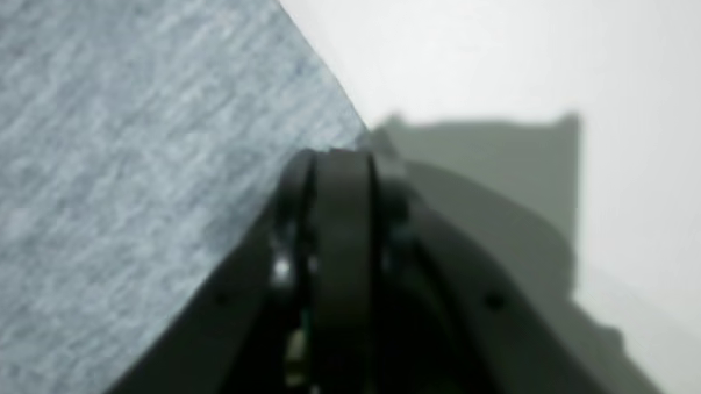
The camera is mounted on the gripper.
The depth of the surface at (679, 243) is five inches.
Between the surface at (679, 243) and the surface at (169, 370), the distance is four inches.
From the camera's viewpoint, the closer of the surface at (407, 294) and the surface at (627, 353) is the surface at (407, 294).
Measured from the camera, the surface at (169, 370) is three inches away.
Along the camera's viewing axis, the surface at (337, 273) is three inches out.
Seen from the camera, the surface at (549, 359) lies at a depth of three inches.
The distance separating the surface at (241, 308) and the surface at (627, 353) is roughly three inches.
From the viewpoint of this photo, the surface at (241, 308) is three inches away.
